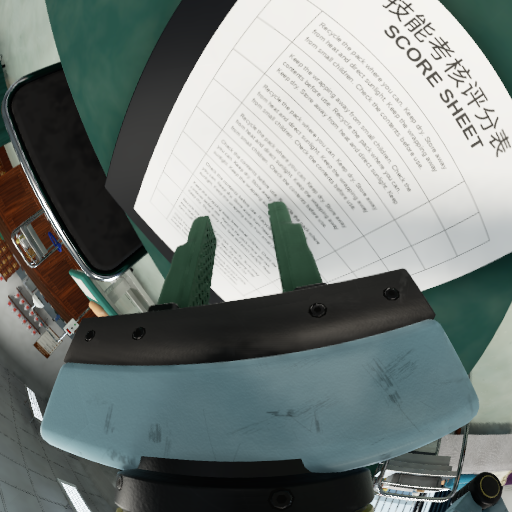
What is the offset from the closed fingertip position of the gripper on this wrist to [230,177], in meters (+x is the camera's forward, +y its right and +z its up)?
(0.013, -0.009, 0.034)

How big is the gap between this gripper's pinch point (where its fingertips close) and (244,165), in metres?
0.038

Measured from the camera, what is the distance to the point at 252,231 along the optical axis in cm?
18.7

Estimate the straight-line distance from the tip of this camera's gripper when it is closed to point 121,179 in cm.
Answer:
16.7

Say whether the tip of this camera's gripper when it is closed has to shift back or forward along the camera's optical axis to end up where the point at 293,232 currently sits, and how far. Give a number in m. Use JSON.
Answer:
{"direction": "back", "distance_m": 0.039}

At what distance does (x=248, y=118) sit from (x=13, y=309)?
23.139 ft

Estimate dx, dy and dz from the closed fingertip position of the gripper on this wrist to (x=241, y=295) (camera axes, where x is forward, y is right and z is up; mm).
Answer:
(100, -6, -61)

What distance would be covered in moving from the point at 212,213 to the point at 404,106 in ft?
0.511

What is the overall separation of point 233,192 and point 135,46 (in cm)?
15.5

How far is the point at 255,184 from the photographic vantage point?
0.159 metres

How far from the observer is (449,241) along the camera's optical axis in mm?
113

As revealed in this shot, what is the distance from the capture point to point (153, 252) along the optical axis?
31.6 cm

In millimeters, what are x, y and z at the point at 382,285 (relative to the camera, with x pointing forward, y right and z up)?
(61, 35, -8)

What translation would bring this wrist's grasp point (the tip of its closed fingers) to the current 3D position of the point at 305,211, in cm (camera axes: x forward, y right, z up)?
(0.2, 4.1, 0.8)

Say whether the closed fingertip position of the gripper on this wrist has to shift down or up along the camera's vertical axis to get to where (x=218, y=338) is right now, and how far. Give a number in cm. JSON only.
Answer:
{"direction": "down", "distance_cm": 4.1}

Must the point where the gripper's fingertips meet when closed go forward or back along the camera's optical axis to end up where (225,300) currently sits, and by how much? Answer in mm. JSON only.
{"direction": "forward", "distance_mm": 122}

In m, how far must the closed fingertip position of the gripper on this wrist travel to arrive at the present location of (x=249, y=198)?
0.027

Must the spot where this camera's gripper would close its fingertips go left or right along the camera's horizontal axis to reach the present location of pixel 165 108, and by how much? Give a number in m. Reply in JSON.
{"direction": "left", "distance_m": 0.057}

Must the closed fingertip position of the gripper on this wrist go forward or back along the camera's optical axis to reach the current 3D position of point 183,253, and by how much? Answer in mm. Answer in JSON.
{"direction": "back", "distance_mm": 35}

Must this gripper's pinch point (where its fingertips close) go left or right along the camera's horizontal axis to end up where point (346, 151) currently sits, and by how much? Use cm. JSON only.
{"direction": "right", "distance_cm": 5.7}
